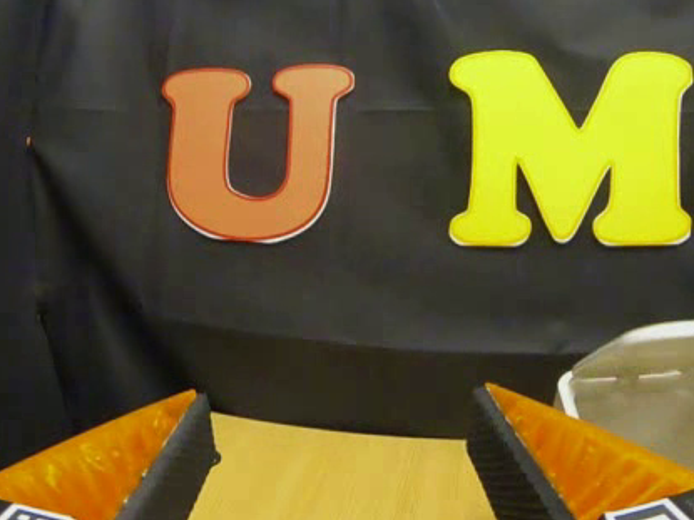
Which object, point (151, 465) or point (668, 507), has more distance to the camera? Tell me briefly. Point (151, 465) is further.
Is it more than 80 inches from the camera to point (313, 286)? no
What's the depth of point (323, 72) in this frame? Round it. Tell me briefly. 31 inches, roughly.
